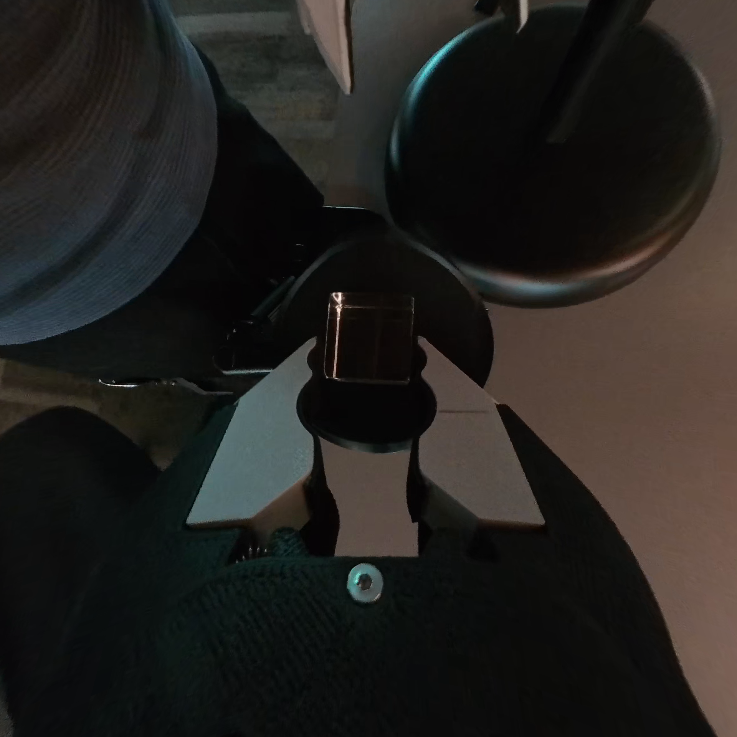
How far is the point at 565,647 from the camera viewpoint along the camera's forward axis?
43 millimetres

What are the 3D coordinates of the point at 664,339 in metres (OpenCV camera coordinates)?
(0.223, -0.022, 0.232)

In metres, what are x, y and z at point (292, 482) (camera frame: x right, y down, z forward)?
(-0.017, 0.026, 0.071)

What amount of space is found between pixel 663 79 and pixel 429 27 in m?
0.200

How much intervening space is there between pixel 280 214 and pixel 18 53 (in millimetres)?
250

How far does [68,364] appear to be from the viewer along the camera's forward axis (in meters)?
0.315

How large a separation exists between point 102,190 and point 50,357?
193 mm

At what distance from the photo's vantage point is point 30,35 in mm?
151

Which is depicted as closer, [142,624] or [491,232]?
[142,624]

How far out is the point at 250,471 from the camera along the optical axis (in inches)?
2.89

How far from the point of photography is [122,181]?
8.38 inches

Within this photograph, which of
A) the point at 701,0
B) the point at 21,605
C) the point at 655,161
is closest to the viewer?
the point at 655,161

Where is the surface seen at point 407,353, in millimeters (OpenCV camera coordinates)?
(17, -6, 132)

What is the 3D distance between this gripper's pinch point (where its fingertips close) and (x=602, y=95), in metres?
0.265

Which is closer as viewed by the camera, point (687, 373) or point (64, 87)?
point (64, 87)

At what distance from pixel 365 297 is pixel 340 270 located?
0.110ft

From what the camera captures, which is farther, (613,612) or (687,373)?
(687,373)

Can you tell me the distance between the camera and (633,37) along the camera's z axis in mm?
231

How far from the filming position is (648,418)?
0.228 meters

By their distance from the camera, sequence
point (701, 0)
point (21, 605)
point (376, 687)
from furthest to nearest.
point (21, 605), point (701, 0), point (376, 687)

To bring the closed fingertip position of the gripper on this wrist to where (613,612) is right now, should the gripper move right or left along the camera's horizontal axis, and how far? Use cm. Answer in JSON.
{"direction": "right", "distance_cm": 4.0}

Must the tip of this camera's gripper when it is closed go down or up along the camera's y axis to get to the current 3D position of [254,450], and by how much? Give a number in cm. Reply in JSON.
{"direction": "down", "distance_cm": 3.4}

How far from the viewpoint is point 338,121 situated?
28.5 cm

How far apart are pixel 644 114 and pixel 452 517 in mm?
321

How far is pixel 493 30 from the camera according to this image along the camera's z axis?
0.245 m

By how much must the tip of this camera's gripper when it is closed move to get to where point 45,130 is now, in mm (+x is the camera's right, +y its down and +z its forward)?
(-176, -117, 16)

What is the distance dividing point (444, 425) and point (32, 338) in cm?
34.9
